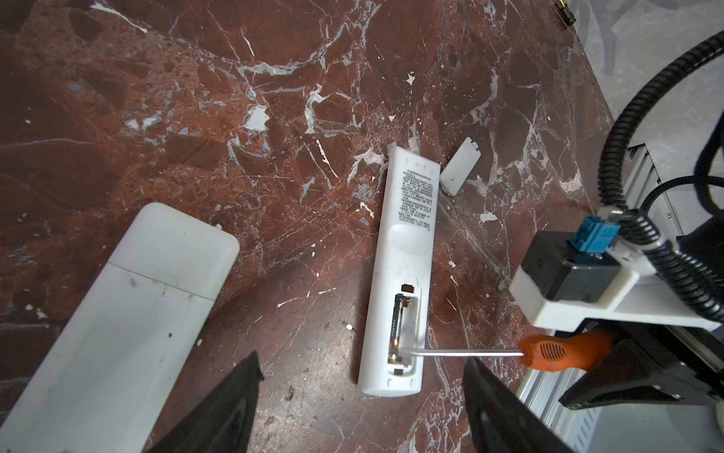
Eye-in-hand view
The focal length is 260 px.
(1) From where this photo was taken, how far away is the loose battery at pixel (565,15)?
Options: 170.9cm | 85.2cm | 42.5cm
Solution: 42.5cm
(2) How far away from the viewer does the orange screwdriver at pixel (559,351) sit?
Options: 31.4cm | 19.0cm | 52.0cm
Solution: 19.0cm
(3) How far back from the lens is the slim remote control at pixel (404,243)?
Options: 10.0cm | 20.5cm | 4.9cm
Solution: 20.5cm
(4) Say whether point (219,259) sits closer to the lens than point (324,239) does.
Options: No | Yes
Solution: Yes
(5) Tell me by how much point (277,263) is farther from the camera than point (99,283).
Options: 22.5cm | 10.9cm | 5.3cm
Solution: 5.3cm
(6) Report the depth value at point (68,175).
Options: 6.3cm | 13.7cm | 2.9cm
Solution: 13.7cm
(7) Is point (656,308) nearer than 6.5cm to the camera or not?
Options: Yes | No
Solution: No
(8) How far is the orange screwdriver at pixel (559,351) located from the loose battery at pixel (565,15)?
Options: 28.0cm | 51.0cm
Solution: 51.0cm
